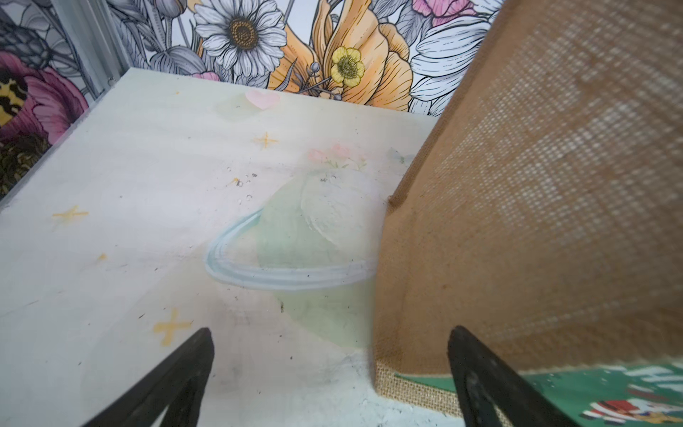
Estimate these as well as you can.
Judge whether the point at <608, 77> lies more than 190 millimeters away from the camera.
no
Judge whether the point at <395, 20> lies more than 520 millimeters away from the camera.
no
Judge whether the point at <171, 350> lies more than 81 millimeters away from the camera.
yes
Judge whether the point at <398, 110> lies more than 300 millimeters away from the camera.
yes
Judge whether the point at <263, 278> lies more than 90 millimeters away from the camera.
yes
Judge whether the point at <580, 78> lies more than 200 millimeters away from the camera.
no
